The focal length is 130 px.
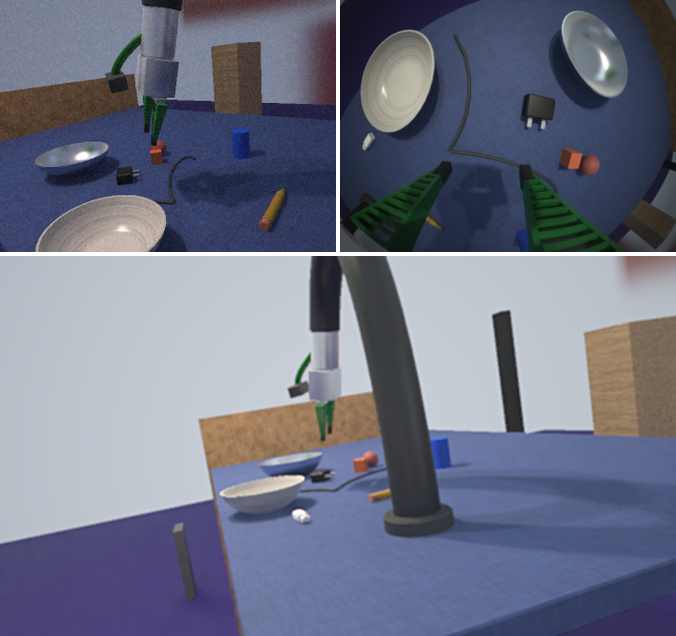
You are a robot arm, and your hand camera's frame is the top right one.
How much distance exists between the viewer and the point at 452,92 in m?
0.184

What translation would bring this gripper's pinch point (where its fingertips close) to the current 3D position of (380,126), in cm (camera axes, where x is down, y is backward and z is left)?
(-3.2, -3.9, 17.2)

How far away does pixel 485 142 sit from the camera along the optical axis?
0.651 feet

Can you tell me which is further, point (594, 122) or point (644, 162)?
point (644, 162)

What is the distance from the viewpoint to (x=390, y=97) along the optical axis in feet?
0.533

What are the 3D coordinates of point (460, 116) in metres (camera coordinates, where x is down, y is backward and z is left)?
(-0.014, -0.189, 0.070)

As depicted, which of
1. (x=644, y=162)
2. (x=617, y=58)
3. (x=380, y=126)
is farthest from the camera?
(x=644, y=162)

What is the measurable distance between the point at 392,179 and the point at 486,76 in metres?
0.273

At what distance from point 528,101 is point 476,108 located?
0.250 feet

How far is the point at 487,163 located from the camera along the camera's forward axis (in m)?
0.202

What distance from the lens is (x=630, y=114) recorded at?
9.56 inches

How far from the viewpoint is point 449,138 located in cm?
19.0

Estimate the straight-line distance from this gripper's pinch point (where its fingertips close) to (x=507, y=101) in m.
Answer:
0.124

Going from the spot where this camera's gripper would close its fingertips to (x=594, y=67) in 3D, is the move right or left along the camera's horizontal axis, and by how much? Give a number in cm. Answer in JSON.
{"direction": "right", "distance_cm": 19.1}

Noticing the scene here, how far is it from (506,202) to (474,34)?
0.297 m

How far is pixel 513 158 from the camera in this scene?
20.7 centimetres

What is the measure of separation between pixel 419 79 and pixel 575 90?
10.40 inches

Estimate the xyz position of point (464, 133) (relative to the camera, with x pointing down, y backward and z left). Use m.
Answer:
(0.010, -0.193, 0.065)

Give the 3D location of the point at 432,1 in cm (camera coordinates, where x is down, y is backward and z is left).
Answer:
(-119.4, -71.5, 72.8)

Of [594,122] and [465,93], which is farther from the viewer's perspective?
[594,122]

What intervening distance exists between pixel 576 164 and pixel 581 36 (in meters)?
0.247

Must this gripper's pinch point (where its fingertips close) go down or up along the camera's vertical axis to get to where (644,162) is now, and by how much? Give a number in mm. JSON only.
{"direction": "down", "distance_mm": 101}

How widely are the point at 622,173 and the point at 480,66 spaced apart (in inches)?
17.25

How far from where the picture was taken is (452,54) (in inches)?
6.96

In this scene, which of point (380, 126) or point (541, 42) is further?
point (541, 42)

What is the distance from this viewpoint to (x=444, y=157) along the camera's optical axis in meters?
0.191

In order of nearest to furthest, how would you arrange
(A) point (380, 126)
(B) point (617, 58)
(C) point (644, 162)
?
(A) point (380, 126), (B) point (617, 58), (C) point (644, 162)
